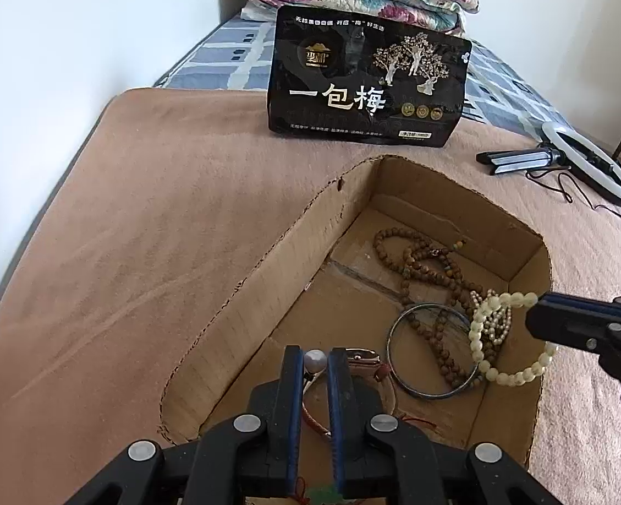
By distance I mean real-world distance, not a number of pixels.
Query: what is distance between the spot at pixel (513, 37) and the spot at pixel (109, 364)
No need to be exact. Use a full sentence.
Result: Measured in 3D, the distance from the spot at pixel (513, 37) to the spot at pixel (109, 364) is 1.87 m.
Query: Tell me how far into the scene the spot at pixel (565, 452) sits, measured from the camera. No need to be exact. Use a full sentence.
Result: From where the picture was taken, the spot at pixel (565, 452) is about 0.17 m away.
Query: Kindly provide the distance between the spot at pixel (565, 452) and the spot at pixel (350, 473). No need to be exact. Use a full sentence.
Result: The spot at pixel (350, 473) lies at a distance from the spot at pixel (565, 452) of about 0.25 m.
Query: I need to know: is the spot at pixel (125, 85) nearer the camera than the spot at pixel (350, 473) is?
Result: no
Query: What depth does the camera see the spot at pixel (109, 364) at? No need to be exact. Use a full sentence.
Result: The spot at pixel (109, 364) appears at a camera distance of 0.19 m.
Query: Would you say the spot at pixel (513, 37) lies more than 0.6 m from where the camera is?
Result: yes
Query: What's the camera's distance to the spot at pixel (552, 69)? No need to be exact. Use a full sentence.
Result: Measured from the camera, the spot at pixel (552, 69) is 1.25 m away.
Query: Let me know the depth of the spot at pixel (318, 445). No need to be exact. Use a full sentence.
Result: The z-distance from the camera to the spot at pixel (318, 445) is 0.17 m.
